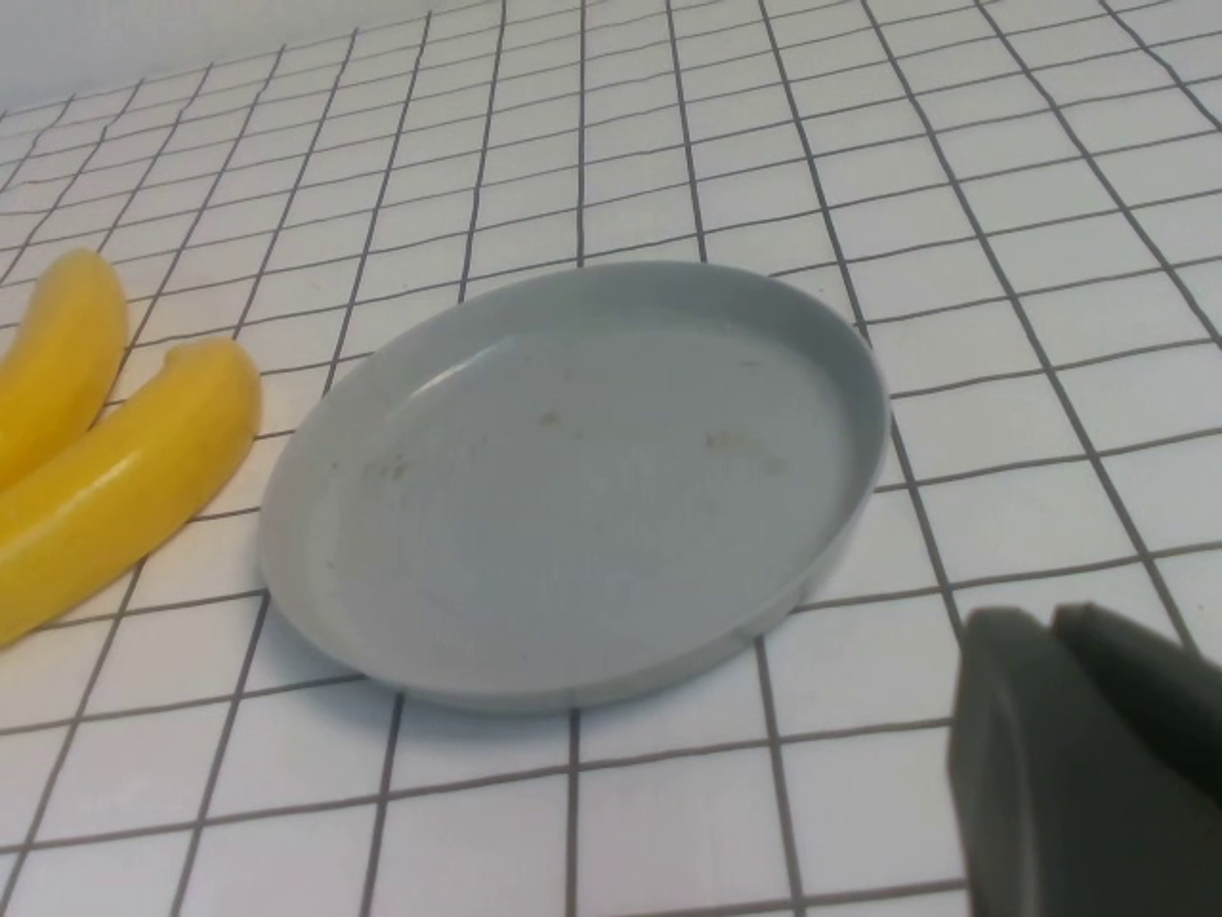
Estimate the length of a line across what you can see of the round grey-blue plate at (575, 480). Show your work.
True size ~ 18.5 cm
Edge pixels: (258, 536), (887, 443)
Apparent size = sqrt((887 - 258)**2 + (536 - 443)**2) = 636 px
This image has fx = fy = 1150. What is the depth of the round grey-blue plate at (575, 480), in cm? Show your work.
Distance = focal length * true size / apparent size = 1150 * 18.5 / 636 = 33.5 cm
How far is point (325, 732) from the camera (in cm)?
31.1
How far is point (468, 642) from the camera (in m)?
0.32
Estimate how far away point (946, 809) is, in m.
0.25
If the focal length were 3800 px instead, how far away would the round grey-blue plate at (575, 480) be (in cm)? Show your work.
Distance = focal length * true size / apparent size = 3800 * 18.5 / 636 = 110.5 cm
